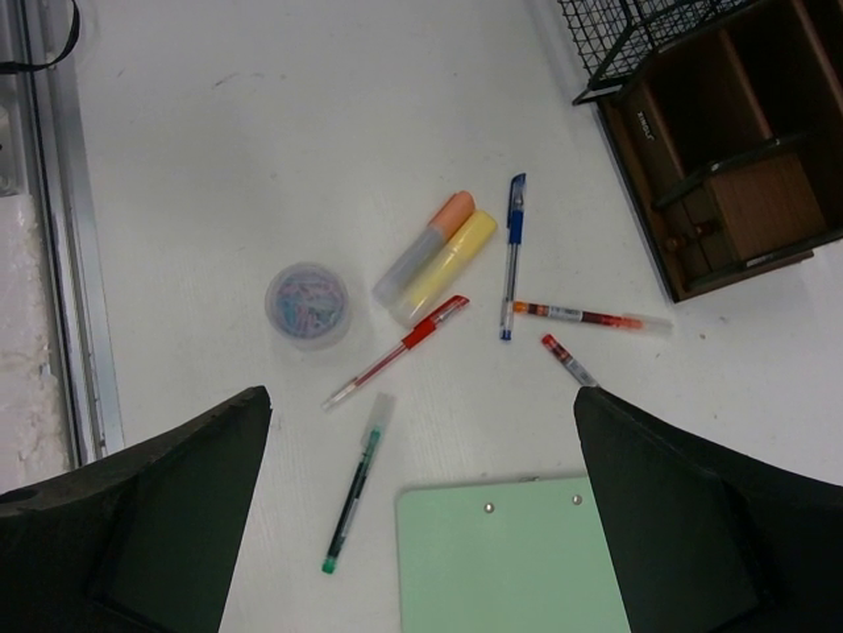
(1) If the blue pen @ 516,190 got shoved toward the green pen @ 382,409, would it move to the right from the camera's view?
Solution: No.
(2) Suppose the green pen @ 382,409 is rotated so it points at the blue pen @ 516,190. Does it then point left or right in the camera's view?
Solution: Right.
